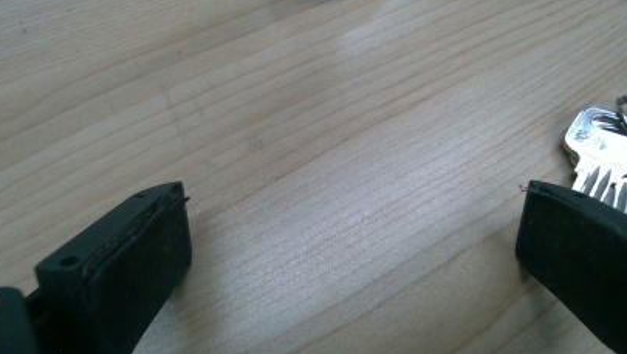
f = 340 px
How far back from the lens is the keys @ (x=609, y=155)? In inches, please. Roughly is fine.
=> I'd say 4 in.
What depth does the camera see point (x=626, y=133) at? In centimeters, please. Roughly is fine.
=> About 10 cm from the camera.
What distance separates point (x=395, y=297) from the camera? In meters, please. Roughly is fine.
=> I'd estimate 0.09 m.
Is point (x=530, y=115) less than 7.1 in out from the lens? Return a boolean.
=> True
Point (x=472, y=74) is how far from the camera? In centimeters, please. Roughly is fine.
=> About 12 cm from the camera.
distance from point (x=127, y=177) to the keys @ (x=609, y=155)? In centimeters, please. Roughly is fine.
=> Estimated: 15 cm.
